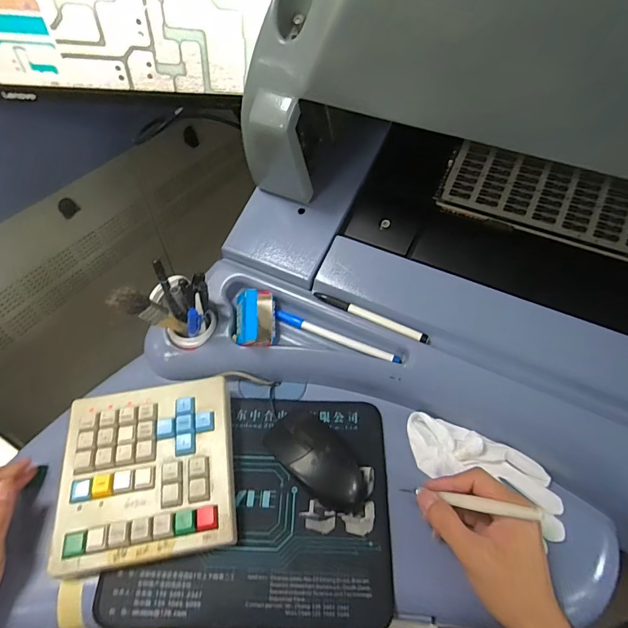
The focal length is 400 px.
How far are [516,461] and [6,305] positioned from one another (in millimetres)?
855

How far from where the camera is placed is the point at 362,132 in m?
0.506

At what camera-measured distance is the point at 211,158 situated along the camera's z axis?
3.263 feet

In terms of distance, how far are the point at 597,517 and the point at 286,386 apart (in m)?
0.334

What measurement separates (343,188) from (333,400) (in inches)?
10.07

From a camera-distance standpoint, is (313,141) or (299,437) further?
(313,141)

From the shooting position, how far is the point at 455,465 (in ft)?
1.298

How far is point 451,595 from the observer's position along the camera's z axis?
1.167ft

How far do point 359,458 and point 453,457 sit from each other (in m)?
0.093

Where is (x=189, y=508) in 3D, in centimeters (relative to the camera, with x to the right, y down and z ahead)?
(-11.2, 17.5, 36.1)

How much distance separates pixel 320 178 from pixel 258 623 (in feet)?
1.514

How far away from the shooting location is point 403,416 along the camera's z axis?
432 mm

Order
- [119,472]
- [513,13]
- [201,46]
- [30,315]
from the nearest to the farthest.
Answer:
1. [119,472]
2. [513,13]
3. [201,46]
4. [30,315]

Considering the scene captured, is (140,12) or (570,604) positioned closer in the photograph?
(570,604)

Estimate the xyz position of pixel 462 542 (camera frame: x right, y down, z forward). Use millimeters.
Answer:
(116, 178, 312)

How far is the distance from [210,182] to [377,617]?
3.155ft

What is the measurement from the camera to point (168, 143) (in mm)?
884

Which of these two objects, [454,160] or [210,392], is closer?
[210,392]

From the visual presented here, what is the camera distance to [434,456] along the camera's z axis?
0.404m

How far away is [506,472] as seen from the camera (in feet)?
1.317

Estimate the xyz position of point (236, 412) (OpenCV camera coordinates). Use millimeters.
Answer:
(-85, 109, 444)

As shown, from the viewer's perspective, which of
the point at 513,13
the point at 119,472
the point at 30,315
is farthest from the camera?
the point at 30,315

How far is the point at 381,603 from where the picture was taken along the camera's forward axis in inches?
13.52
